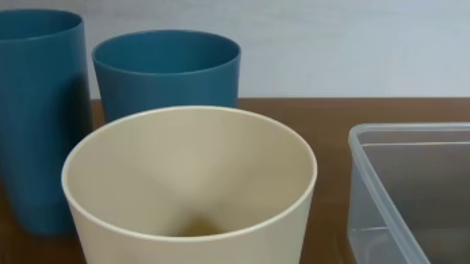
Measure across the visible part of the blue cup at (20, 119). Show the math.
Physical size ≈ 18.1 cm
Edges: (11, 10), (31, 232)
Size in the image = √((31 − 11)² + (232 − 10)²) = 223 px
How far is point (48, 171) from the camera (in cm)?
33.8
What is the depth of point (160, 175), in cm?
20.4
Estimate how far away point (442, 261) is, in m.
0.358
